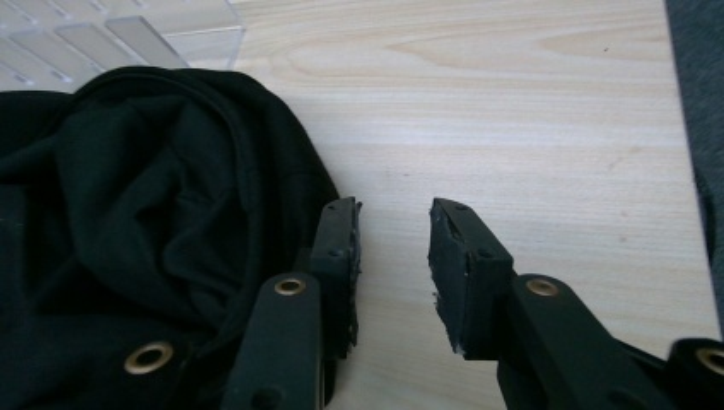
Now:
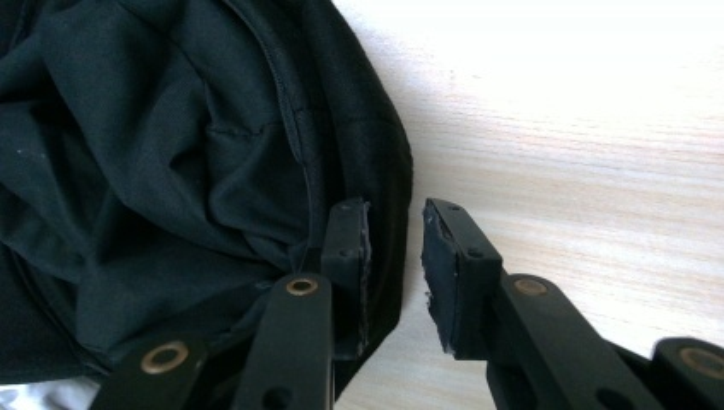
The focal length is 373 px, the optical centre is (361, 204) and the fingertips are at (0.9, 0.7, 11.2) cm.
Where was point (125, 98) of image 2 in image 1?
[112, 171]
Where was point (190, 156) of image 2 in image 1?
[155, 215]
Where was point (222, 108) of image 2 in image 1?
[192, 182]
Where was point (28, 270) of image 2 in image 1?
out of view
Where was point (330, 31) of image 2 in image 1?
[284, 121]
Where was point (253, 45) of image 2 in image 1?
[225, 130]
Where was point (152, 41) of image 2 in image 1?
[148, 132]
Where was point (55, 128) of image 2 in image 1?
[40, 206]
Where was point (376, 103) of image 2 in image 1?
[311, 163]
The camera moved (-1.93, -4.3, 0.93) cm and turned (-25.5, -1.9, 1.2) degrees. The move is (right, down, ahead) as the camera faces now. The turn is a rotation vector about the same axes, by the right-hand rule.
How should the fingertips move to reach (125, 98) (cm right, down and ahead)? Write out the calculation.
In image 1: (112, 171)
Lens distortion: small
Corrected for the turn = (112, 171) rotated by (25.5, 1.9, -1.2) degrees = (91, -7)
Disparity in y = -7 - 98 = -105 px
Pixels from centre = -7 - 204 = -211 px
Depth = (focal length × move down - pixels from centre × move ahead) / disparity = (373 × (-4.3) - (-211) × 0.93) / (-105) = (-1603.9 - (-196.23)) / (-105) = -1407.67 / (-105) = 13.4 cm
Right of the camera = (x - centre x) × depth / focal length = (125 - 361) × 13.4 / 373 = -8.5 cm
Down from the camera = (y - centre y) × depth / focal length = (98 - 204) × 13.4 / 373 = -3.8 cm
Offset = (right, down, depth) - fingertips = (-8.5, -3.8, 13.4) - (0.9, 0.7, 11.2) = (-9.4, -4.5, 2.2) cm
Between the fingers? no
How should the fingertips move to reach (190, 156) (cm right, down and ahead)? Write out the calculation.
In image 1: (155, 215)
Lens distortion: small
Corrected for the turn = (155, 215) rotated by (25.5, 1.9, -1.2) degrees = (152, 46)
Disparity in y = 46 - 156 = -110 px
Pixels from centre = 46 - 204 = -158 px
Depth = (focal length × move down - pixels from centre × move ahead) / disparity = (373 × (-4.3) - (-158) × 0.93) / (-110) = (-1603.9 - (-146.94)) / (-110) = -1456.96 / (-110) = 13.2 cm
Right of the camera = (x - centre x) × depth / focal length = (190 - 361) × 13.2 / 373 = -6.1 cm
Down from the camera = (y - centre y) × depth / focal length = (156 - 204) × 13.2 / 373 = -1.7 cm
Offset = (right, down, depth) - fingertips = (-6.1, -1.7, 13.2) - (0.9, 0.7, 11.2) = (-7.0, -2.4, 2.0) cm
Between the fingers? no
